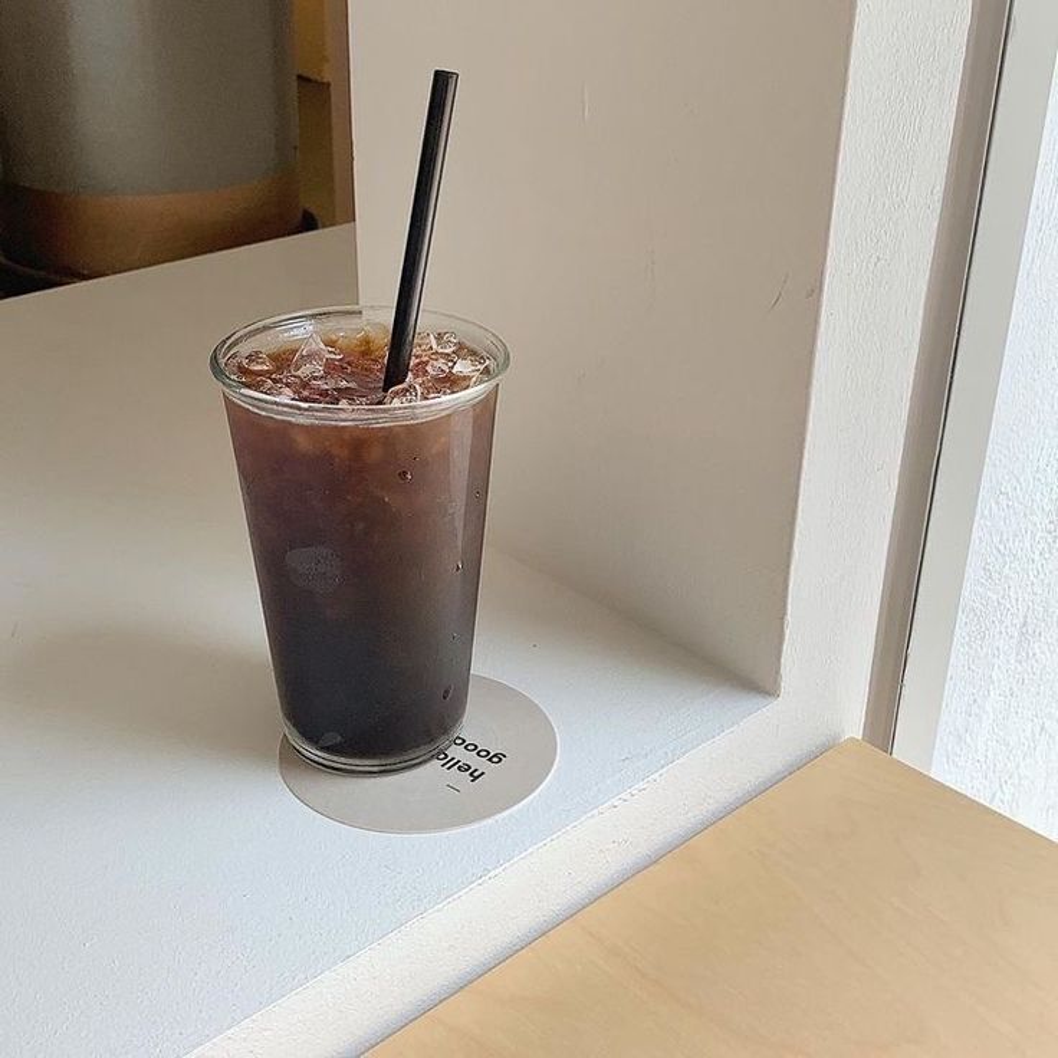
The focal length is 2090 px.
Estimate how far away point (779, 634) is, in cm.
72.3
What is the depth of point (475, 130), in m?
0.76
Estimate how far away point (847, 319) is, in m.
0.68
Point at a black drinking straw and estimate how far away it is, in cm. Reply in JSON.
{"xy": [420, 226], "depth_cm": 62.8}
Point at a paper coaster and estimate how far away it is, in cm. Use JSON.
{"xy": [446, 779], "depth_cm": 68.7}
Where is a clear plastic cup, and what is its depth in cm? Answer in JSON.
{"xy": [365, 545], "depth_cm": 64.1}
